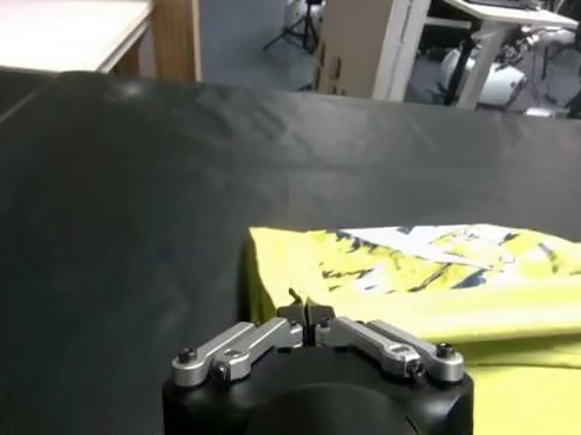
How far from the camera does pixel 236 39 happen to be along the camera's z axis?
3280 millimetres

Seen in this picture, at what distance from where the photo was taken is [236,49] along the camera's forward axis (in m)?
3.10

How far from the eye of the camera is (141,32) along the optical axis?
2.988ft

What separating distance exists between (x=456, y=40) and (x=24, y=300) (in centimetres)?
413.7

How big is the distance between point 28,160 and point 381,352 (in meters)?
0.39

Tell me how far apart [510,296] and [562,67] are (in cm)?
442.8

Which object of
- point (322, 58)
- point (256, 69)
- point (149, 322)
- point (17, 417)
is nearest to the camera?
point (17, 417)

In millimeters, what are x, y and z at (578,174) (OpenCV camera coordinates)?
(366, -55, 492)

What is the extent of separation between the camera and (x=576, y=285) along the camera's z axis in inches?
11.41

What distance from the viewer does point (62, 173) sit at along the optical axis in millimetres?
372

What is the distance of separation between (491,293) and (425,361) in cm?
14.6

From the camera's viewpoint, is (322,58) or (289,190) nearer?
(289,190)

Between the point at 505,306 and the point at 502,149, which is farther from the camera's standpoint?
the point at 502,149

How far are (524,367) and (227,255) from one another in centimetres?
23.2

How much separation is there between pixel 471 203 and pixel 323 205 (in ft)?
0.54

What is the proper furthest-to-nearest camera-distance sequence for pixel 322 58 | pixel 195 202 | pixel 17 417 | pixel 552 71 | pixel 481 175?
pixel 552 71, pixel 322 58, pixel 481 175, pixel 195 202, pixel 17 417

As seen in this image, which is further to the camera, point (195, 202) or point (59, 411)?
point (195, 202)

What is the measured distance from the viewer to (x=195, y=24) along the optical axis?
952mm

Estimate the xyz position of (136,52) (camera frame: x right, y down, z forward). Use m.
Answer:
(-0.407, -0.436, 1.022)

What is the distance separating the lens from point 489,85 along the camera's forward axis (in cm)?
260.7

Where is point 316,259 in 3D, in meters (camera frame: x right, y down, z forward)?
(0.020, 0.032, 0.300)

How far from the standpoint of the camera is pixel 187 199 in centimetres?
36.5

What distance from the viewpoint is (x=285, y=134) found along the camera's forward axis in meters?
0.48
